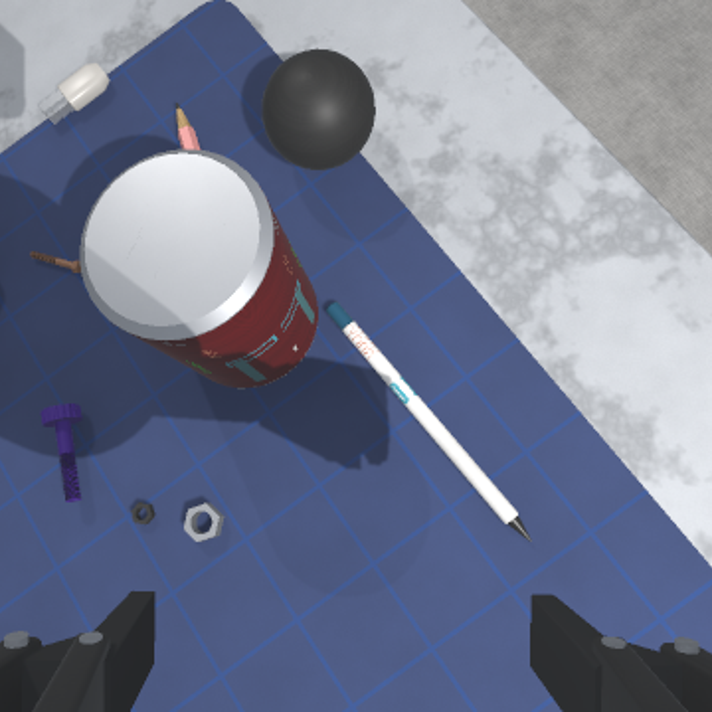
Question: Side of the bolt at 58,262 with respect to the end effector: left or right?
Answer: left

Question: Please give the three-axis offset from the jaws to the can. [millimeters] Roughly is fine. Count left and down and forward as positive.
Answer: [47, -101, 64]

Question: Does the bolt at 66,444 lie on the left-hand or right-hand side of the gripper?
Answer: left

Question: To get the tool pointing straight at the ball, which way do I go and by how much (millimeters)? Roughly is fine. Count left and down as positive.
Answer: [4, -182]

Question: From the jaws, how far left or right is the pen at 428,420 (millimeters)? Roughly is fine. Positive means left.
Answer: -47

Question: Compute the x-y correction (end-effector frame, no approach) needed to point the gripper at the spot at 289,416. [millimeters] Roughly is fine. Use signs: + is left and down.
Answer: [18, -39]

